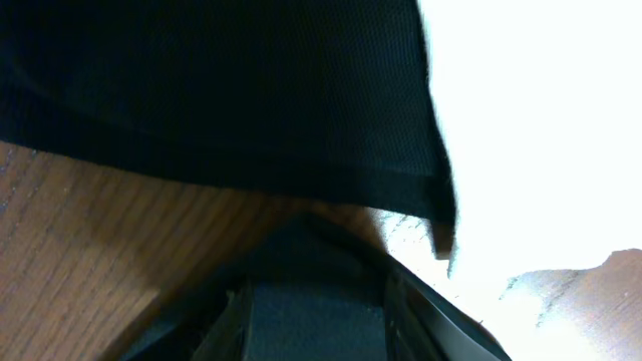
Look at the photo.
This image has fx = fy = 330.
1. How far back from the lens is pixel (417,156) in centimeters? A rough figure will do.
8cm
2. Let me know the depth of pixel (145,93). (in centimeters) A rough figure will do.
7cm
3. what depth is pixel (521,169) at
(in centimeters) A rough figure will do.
8cm
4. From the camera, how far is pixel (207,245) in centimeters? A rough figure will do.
9cm
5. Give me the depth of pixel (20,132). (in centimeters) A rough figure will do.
7cm
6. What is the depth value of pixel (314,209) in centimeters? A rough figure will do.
9cm
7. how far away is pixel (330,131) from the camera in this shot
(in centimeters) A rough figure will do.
8cm
